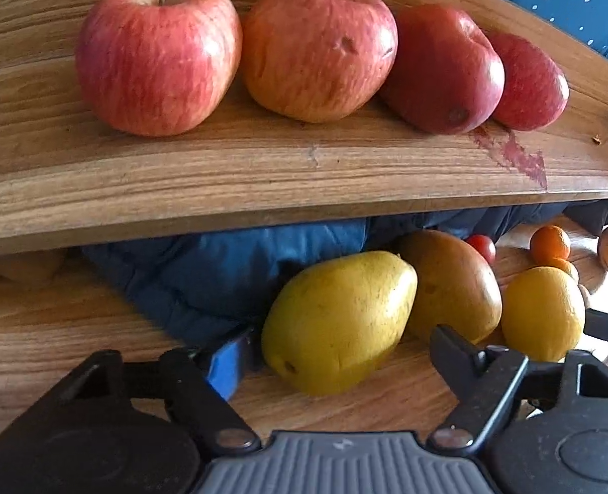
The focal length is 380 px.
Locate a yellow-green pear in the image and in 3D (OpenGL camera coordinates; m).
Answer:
(341, 319), at (0.014, -0.027, -0.135)

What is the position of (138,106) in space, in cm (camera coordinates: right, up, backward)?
(-5.3, 4.3, -10.2)

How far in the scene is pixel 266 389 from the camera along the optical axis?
0.521 feet

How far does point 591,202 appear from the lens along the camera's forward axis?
278 millimetres

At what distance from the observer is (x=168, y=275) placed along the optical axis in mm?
142

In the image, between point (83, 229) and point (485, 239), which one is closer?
point (83, 229)

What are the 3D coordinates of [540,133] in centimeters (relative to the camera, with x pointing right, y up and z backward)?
(17.2, 8.4, -22.4)

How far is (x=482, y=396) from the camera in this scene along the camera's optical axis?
0.072 meters

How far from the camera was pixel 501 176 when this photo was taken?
179mm

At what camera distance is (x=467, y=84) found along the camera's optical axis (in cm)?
14.2

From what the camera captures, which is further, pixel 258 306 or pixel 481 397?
pixel 258 306

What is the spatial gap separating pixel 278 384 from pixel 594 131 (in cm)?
36.3

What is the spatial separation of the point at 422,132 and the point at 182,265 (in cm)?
13.0

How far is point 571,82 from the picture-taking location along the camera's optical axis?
0.247 meters

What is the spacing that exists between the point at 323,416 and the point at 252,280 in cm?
7.1

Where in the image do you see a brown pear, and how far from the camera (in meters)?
(451, 288), 0.161 meters

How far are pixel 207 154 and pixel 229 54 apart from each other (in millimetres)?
39

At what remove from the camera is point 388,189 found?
0.492ft

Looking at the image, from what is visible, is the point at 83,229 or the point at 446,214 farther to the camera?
the point at 446,214
